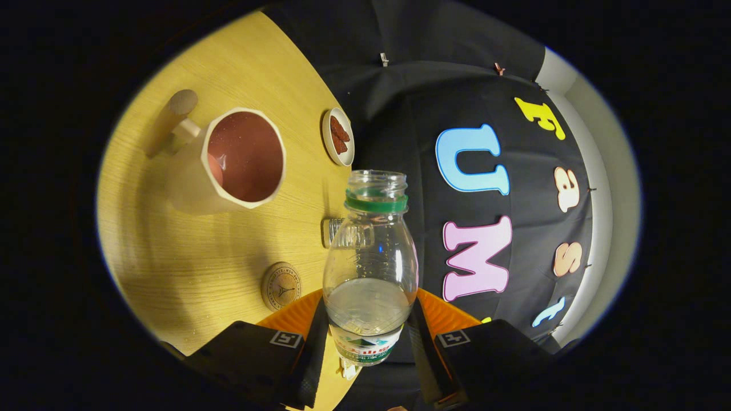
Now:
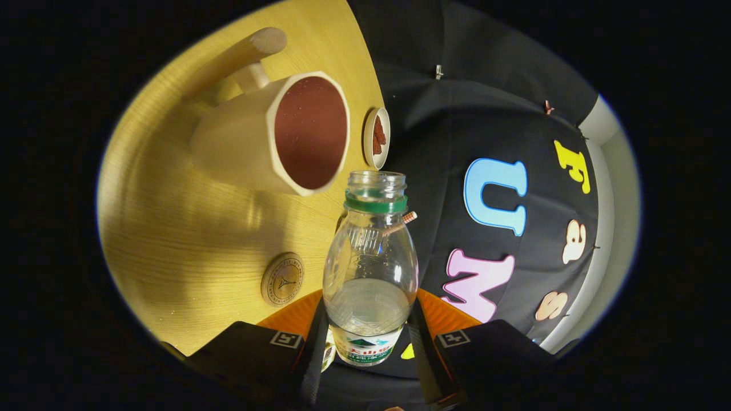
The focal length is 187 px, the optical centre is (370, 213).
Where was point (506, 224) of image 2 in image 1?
[490, 185]
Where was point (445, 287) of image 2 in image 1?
[449, 263]
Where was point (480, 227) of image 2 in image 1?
[464, 195]
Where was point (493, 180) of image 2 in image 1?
[464, 148]
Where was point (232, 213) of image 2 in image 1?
[217, 238]
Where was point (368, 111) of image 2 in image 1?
[322, 114]
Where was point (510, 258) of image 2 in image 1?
[505, 218]
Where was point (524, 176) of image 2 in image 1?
[494, 137]
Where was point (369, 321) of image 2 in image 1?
moved
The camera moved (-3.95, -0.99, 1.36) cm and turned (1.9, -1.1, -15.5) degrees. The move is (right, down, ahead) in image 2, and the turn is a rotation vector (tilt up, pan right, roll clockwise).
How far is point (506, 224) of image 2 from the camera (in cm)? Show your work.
In image 1: (490, 185)
Lens distortion: too large to triangulate
Depth by eye ≈ 56.8 cm
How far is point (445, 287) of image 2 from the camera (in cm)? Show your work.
In image 1: (449, 263)
Lens distortion: too large to triangulate
Depth by eye ≈ 57.6 cm
